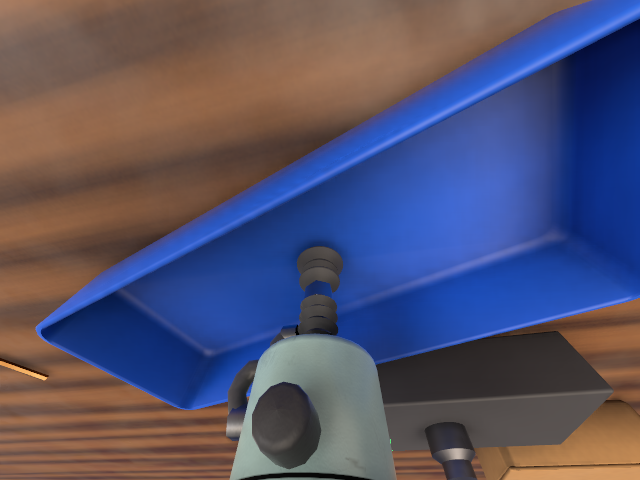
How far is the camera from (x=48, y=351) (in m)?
0.20

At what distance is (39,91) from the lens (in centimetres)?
9.1

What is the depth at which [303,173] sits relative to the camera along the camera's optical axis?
74 mm

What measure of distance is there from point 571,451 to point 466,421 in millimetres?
130

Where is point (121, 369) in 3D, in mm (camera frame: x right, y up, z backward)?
(-115, -75, -133)

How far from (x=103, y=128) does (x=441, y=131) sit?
0.14 meters

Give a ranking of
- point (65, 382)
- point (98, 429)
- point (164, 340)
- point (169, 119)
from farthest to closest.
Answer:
point (98, 429) > point (65, 382) > point (164, 340) > point (169, 119)

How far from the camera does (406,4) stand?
0.245 feet

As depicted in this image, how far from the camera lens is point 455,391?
0.481 ft

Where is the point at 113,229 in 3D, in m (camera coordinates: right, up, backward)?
(-0.113, 0.006, -0.126)

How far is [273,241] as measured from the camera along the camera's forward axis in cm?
12.4

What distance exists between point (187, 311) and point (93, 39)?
5.61 inches

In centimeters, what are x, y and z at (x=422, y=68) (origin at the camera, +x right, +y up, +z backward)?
(3.7, 6.2, -8.4)

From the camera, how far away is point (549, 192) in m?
0.10

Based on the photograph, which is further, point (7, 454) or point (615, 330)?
point (7, 454)

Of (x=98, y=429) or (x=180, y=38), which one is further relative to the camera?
(x=98, y=429)

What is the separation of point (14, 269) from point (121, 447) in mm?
355

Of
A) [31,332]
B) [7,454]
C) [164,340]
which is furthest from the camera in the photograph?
[7,454]

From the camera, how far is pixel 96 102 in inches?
3.63

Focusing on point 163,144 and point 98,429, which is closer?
point 163,144

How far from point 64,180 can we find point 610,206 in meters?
0.23

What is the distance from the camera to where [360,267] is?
0.13 meters

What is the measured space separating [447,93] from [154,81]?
10.3cm
